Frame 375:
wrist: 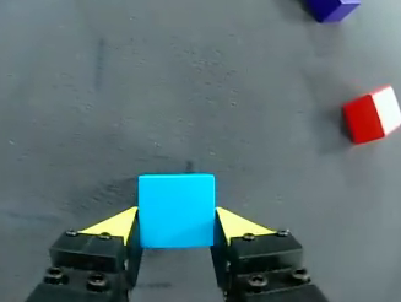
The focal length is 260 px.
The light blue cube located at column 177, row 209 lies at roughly 0.101 m from the camera.
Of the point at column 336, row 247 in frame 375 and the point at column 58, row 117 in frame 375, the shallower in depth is the point at column 58, row 117 in frame 375.
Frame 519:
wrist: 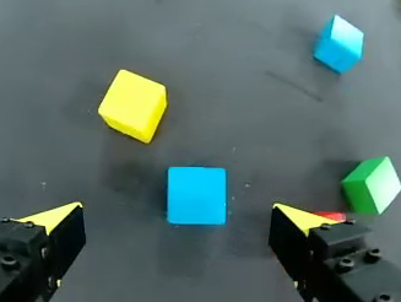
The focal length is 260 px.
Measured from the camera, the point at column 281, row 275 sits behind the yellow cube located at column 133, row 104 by 0.021 m.
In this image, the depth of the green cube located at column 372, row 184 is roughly 0.145 m.
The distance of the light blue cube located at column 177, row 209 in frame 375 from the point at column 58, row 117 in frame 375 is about 0.080 m.
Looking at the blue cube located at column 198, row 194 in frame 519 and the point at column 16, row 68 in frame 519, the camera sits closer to the blue cube located at column 198, row 194 in frame 519.
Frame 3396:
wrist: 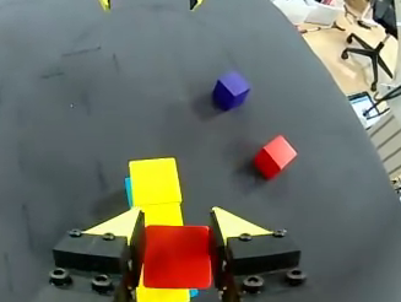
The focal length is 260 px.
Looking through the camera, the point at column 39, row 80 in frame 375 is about 0.121 m away.
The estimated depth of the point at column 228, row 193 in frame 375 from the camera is 0.139 m.
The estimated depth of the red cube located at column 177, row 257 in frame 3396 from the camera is 0.109 m.
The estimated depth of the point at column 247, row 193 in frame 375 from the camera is 0.142 m.
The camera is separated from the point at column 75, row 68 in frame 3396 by 0.292 m.
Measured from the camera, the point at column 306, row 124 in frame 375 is 0.155 m away.
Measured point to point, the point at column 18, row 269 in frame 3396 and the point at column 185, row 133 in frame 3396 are 0.229 m apart.
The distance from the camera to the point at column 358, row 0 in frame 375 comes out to 0.147 m.
